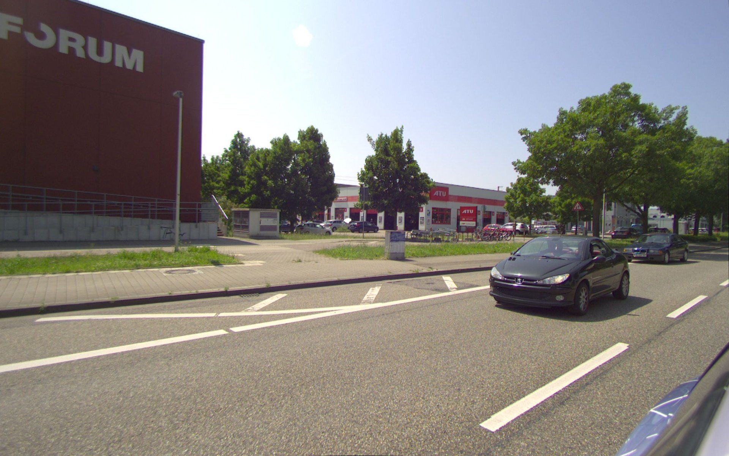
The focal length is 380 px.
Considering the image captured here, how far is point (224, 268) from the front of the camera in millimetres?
10756

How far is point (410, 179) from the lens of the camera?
28155 millimetres

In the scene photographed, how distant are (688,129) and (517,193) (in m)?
21.5

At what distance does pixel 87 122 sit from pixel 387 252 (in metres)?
17.8

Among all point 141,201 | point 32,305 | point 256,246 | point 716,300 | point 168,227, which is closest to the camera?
point 32,305

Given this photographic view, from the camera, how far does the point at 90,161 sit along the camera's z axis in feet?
66.7

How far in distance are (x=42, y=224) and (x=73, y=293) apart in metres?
14.2

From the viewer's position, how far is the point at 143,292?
767 centimetres

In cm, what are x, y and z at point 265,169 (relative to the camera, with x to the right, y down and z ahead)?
(-795, -438, 3187)

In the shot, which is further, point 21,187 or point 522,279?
point 21,187

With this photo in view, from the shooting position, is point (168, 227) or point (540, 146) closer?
point (168, 227)

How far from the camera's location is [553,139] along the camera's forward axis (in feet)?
83.4

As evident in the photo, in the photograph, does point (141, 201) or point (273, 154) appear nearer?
point (141, 201)

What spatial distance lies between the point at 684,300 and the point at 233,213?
23.0 m

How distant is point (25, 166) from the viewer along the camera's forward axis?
18699mm

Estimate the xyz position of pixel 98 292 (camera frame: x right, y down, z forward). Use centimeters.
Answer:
(-523, 133, 756)

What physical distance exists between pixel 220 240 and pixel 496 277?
16.7 m

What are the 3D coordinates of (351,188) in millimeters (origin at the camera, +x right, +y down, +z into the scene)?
(-1413, -5950, 66435)

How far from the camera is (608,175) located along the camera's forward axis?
25256 millimetres

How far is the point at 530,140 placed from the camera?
2579cm

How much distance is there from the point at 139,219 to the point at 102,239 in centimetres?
260

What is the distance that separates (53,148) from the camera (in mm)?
19342

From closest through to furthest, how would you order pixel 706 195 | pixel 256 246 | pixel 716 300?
pixel 716 300
pixel 256 246
pixel 706 195
